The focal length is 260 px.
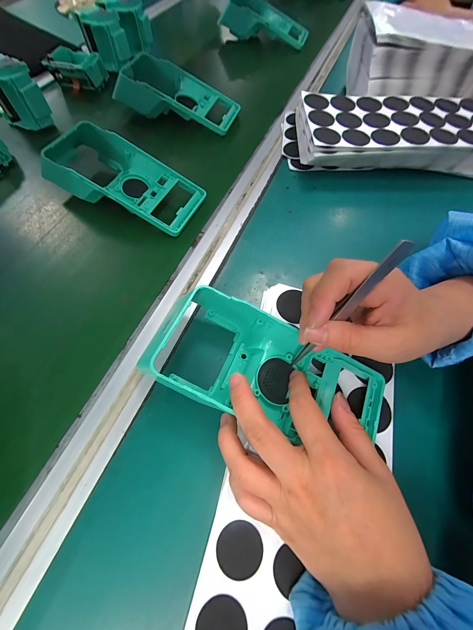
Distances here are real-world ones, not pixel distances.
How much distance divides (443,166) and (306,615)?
1.611 feet

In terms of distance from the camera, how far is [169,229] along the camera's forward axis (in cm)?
30.2

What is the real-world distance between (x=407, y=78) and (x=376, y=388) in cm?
45.9

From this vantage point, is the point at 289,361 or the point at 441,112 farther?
the point at 441,112

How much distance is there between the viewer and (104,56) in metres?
0.49

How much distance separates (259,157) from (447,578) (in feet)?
1.46

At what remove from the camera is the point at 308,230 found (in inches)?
12.44

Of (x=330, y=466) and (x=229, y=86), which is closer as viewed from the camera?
(x=330, y=466)

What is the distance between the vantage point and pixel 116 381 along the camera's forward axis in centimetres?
23.1

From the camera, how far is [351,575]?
13.2cm

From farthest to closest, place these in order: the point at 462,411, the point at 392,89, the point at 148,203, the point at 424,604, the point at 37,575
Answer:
the point at 392,89
the point at 148,203
the point at 462,411
the point at 37,575
the point at 424,604

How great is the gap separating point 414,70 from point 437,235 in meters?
0.29

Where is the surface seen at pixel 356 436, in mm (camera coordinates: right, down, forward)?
(81, 82, 175)

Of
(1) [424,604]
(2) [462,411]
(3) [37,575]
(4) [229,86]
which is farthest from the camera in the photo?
(4) [229,86]

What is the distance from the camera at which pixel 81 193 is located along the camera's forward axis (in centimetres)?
31.0

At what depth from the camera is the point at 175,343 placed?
24.6 cm

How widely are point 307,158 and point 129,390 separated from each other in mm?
349

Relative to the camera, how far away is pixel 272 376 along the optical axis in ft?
0.70

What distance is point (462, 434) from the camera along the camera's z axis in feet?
0.69

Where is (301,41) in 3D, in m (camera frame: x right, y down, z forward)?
(0.147, -0.617, 0.590)

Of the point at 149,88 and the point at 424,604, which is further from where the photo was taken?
the point at 149,88

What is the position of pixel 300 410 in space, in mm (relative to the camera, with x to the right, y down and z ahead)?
(41, 62, 169)

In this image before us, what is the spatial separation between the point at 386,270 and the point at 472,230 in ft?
0.44
